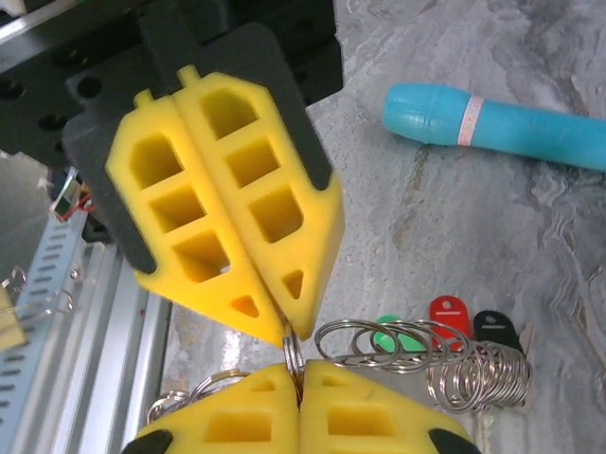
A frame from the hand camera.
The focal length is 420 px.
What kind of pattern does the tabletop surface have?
Grey marble-like veining

Which of these two is further from the camera: the black tag at (495, 327), the spot at pixel (81, 376)?
The spot at pixel (81, 376)

Tell me: the spot at pixel (304, 410) or the spot at pixel (560, 378), which is nearer the camera?
The spot at pixel (304, 410)

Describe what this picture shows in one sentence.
Yellow gripper fingers hold a metal ring above a marbled surface, with more metal rings, some coloured tags and a blue cylindrical object nearby.

closest to cam between the red tag at (449, 315) and the spot at pixel (491, 210)?
The red tag at (449, 315)

Depth reading at the spot at pixel (77, 91) in cm?
9.5cm

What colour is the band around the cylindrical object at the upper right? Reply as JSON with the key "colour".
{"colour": "pink"}

